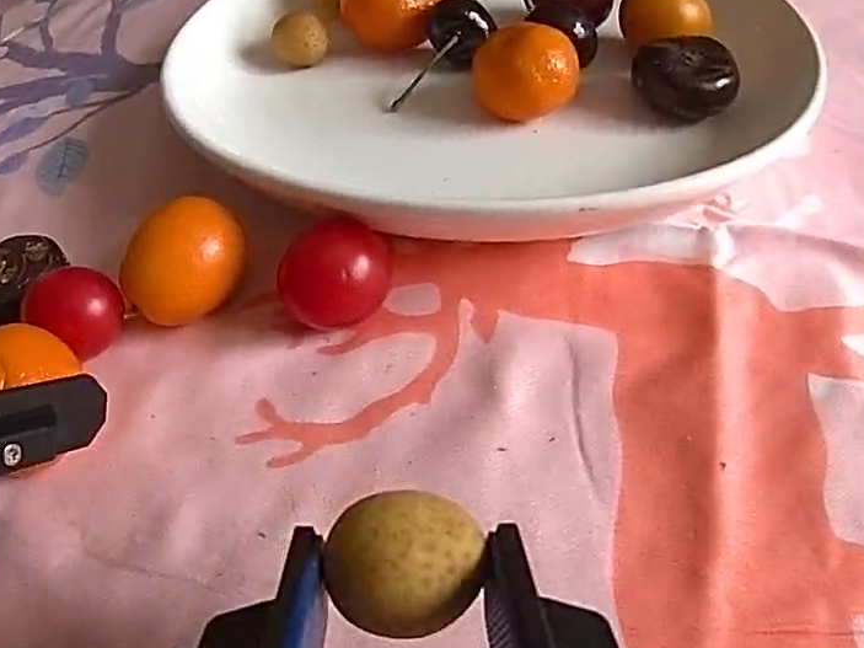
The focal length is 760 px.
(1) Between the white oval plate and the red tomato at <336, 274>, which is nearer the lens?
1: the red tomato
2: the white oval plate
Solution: 1
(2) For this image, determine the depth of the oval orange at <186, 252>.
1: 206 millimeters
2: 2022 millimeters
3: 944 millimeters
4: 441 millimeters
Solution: 1
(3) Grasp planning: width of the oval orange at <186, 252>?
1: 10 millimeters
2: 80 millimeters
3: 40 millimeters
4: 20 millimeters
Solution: 3
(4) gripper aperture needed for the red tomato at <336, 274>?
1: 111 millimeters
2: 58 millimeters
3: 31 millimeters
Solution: 3
